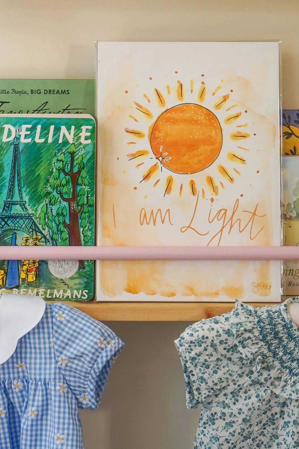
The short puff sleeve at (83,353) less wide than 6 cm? no
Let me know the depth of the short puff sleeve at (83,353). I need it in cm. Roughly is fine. 60
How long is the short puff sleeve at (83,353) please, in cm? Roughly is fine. 12
